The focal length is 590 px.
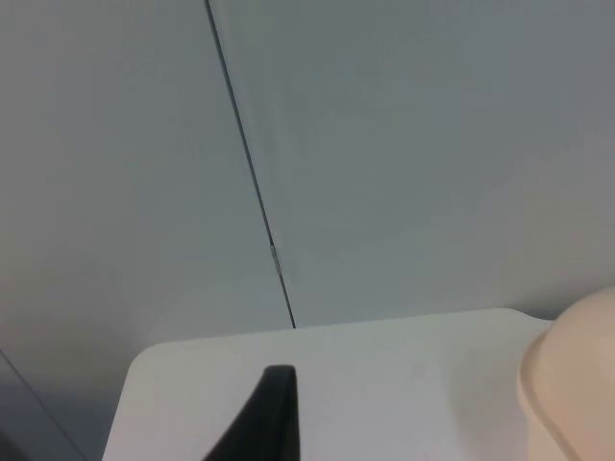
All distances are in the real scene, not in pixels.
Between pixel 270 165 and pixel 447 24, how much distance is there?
8.19 inches

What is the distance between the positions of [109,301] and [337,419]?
30.7 centimetres

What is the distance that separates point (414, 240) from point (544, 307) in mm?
210

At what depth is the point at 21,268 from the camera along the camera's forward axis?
675 millimetres

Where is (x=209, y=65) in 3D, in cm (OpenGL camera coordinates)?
(-8.9, 15.2, -51.3)

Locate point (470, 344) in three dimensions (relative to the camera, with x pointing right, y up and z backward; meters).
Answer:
(0.190, -0.123, -0.706)

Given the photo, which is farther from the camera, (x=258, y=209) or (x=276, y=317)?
(x=276, y=317)

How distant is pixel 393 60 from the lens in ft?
1.686

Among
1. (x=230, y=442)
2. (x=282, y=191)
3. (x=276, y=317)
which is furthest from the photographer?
(x=276, y=317)

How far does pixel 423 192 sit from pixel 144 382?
0.411 m

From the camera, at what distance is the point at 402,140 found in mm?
571

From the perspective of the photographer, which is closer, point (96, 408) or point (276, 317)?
point (276, 317)

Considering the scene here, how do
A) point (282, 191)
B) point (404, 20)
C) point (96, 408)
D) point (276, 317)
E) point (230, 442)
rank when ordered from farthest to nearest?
1. point (96, 408)
2. point (276, 317)
3. point (282, 191)
4. point (404, 20)
5. point (230, 442)

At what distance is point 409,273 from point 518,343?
15.1cm

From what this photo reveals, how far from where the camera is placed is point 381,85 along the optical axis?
531mm

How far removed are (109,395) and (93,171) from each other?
39.6 centimetres

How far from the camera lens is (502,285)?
71.4 centimetres

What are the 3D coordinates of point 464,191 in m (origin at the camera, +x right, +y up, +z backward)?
(0.160, 0.052, -0.616)

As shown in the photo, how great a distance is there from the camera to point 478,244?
0.668 metres

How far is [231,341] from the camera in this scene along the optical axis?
76.5 cm

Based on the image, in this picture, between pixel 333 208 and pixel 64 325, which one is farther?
pixel 64 325

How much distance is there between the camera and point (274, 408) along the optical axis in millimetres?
97

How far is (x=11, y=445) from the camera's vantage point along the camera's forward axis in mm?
935
